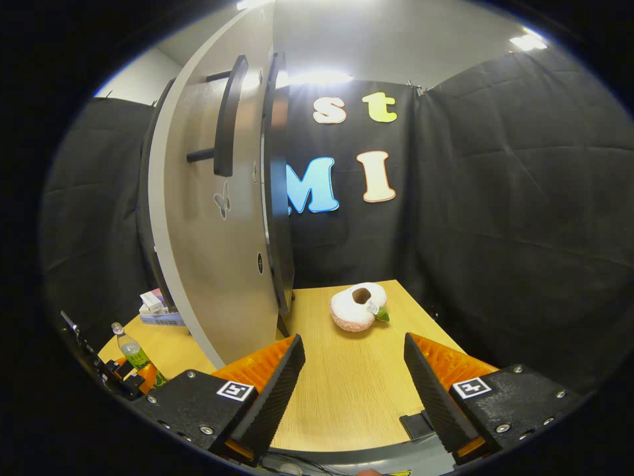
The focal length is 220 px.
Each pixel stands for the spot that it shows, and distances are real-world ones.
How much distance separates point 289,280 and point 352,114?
997 millimetres

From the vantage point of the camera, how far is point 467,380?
0.060m

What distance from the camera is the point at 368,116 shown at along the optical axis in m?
0.943

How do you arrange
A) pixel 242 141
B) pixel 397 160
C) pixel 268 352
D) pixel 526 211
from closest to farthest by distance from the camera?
1. pixel 268 352
2. pixel 242 141
3. pixel 526 211
4. pixel 397 160

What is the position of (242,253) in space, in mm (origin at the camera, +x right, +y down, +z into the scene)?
(-112, 25, 300)

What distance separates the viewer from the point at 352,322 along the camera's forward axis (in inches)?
20.11

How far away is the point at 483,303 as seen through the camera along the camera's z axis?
0.553 m

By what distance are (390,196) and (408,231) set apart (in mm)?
215

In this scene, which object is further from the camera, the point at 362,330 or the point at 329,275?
the point at 329,275

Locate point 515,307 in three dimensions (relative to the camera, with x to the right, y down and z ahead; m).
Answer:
(0.637, 0.264, 0.420)

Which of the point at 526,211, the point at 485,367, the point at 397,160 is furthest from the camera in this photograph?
the point at 397,160

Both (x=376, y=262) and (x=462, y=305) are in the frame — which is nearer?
(x=462, y=305)

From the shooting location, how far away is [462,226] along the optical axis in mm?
678

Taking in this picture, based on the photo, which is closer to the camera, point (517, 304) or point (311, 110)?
point (517, 304)

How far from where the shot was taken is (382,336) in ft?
1.649

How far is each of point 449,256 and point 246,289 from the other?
78.6cm

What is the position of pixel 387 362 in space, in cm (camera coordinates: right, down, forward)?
(15.5, 33.8, 39.9)

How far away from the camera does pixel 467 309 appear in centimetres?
62.2

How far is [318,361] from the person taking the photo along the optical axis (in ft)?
1.419

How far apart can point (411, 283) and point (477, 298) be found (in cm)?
40.0

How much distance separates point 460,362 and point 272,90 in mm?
590

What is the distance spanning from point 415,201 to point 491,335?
77.8cm

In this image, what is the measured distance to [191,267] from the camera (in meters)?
0.159
